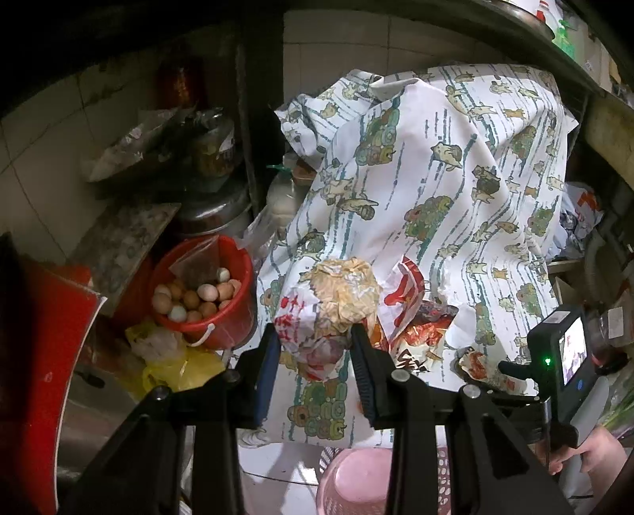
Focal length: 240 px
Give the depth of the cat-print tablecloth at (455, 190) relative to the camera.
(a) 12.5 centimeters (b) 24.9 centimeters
b
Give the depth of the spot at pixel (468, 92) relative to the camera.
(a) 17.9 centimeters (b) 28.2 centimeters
b
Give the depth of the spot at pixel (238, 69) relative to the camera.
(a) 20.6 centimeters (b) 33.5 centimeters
b
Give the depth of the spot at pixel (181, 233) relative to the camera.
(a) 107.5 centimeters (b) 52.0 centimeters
b
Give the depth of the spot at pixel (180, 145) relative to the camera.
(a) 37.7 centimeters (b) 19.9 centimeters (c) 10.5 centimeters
a
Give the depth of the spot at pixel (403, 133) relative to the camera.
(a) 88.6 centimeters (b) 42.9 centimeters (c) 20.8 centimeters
c
